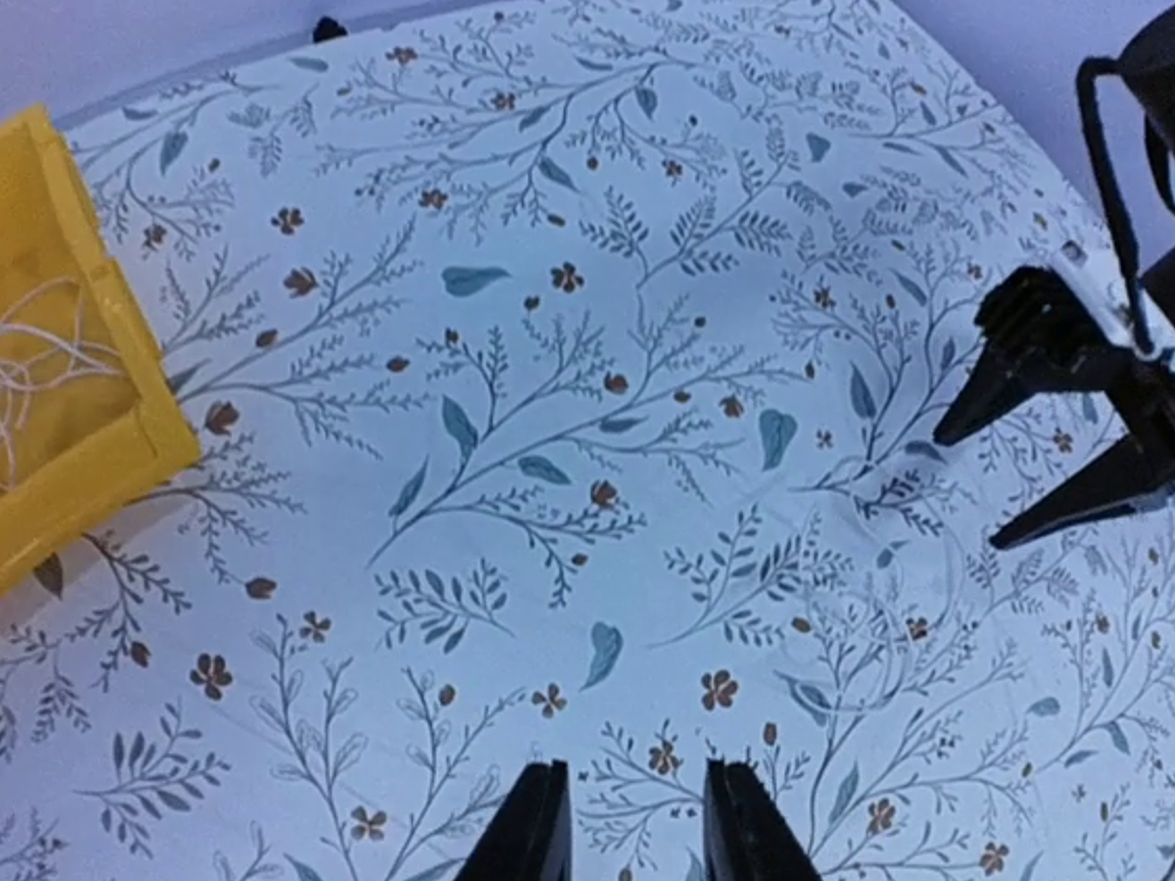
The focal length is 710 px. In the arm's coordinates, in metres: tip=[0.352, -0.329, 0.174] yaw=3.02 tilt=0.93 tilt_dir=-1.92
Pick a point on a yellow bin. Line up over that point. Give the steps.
Yellow bin: pixel (55, 470)
Going straight down, the gripper lands at: (507, 766)
Offset right in the picture ≈ -0.175 m
Offset up in the picture ≈ 0.077 m
Picture right, in the arm's axes = (cos(yaw), sin(yaw)) = (cos(3.02), sin(3.02)) = (-0.993, 0.121)
Picture up, in the arm's axes = (-sin(yaw), cos(yaw)) = (-0.121, -0.993)
Move = offset right · picture right + offset up · picture up = -0.175 · (-0.993, 0.121) + 0.077 · (-0.121, -0.993) = (0.164, -0.098) m
Target = tip + move = (0.352, -0.329) + (0.164, -0.098) = (0.516, -0.427) m
Length of the move = √(0.164² + (-0.098)²) = 0.191 m
Lined up to begin with (within 0.02 m)? 0.191 ≥ 0.02, so no
